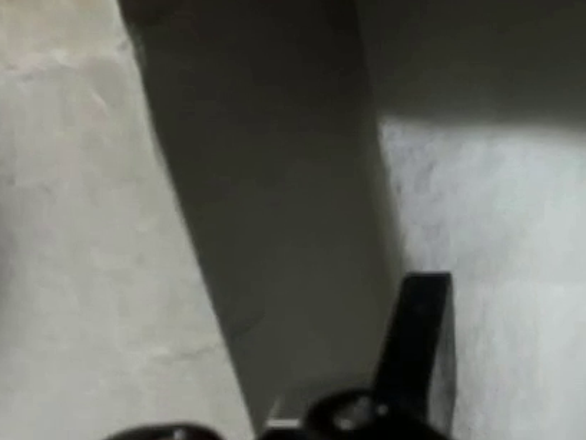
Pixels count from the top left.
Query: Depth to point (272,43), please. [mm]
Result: Point (272,43) sits about 180 mm away.
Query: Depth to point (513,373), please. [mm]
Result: Point (513,373) sits about 203 mm away.
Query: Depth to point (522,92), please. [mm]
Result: Point (522,92) sits about 194 mm away.
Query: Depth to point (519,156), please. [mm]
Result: Point (519,156) sits about 196 mm away.
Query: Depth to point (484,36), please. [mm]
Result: Point (484,36) sits about 192 mm away.
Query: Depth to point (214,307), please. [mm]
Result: Point (214,307) sits about 169 mm away.
